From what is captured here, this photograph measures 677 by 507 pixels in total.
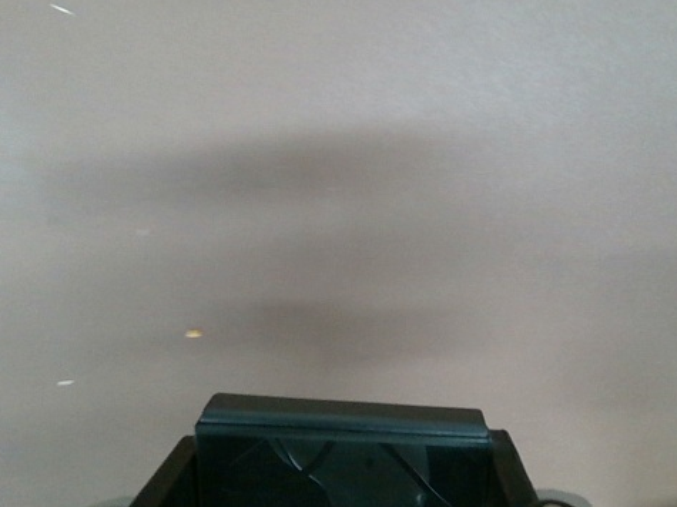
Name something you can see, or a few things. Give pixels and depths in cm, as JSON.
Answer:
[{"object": "phone", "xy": [344, 490], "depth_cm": 13.4}]

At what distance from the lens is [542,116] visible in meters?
0.268

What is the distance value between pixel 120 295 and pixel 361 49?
187 mm

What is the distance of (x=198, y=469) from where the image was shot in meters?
0.142

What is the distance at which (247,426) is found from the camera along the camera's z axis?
0.133 metres

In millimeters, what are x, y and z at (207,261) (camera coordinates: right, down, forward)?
(-71, 4, 306)

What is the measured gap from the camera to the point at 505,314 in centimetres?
29.3

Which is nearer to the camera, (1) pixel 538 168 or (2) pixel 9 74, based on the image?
(1) pixel 538 168

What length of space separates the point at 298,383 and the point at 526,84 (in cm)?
20.2

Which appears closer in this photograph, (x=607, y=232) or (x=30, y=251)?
(x=607, y=232)

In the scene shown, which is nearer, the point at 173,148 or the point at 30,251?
the point at 173,148

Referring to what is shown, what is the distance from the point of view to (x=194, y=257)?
30.6cm

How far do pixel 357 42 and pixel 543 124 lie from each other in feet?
0.334

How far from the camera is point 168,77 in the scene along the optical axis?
0.287m

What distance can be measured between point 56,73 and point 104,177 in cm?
5.7

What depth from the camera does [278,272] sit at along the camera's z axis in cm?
30.3

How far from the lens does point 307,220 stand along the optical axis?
294mm

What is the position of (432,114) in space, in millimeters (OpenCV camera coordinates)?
(48, -70, 275)
